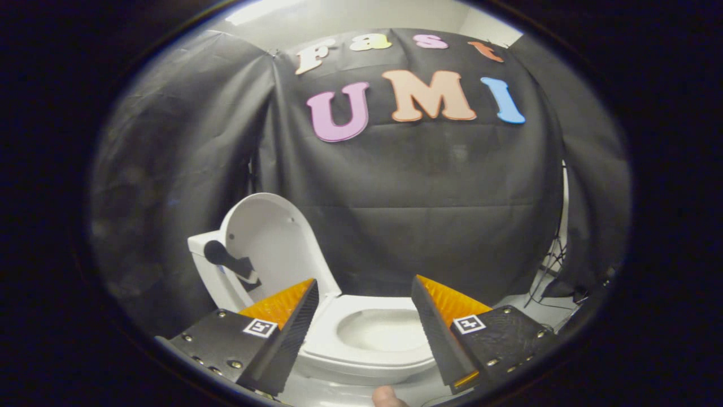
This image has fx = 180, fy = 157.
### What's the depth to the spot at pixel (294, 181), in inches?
33.2

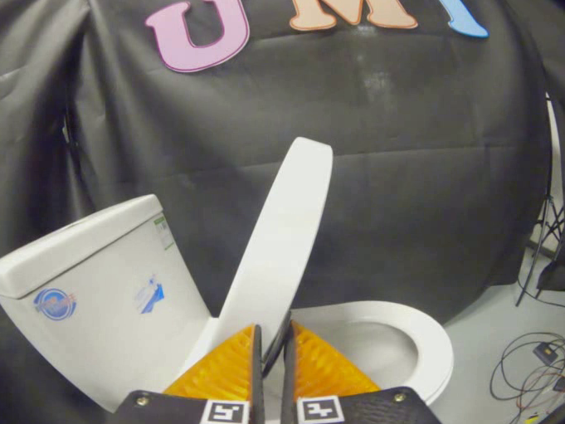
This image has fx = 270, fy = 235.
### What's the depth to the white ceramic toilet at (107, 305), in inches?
11.1

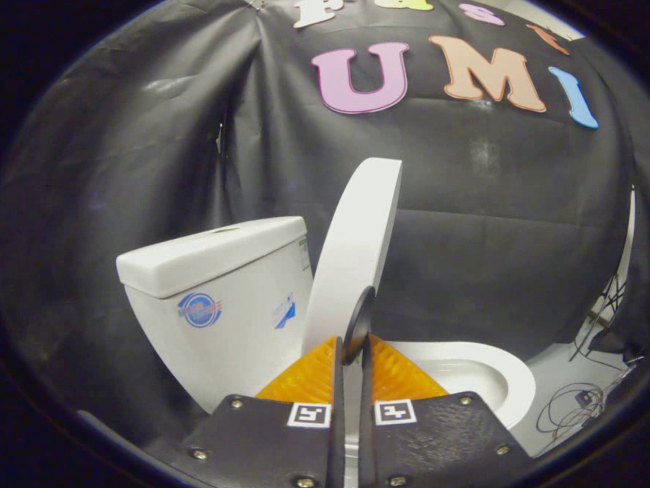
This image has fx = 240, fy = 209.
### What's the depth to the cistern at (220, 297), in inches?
9.6

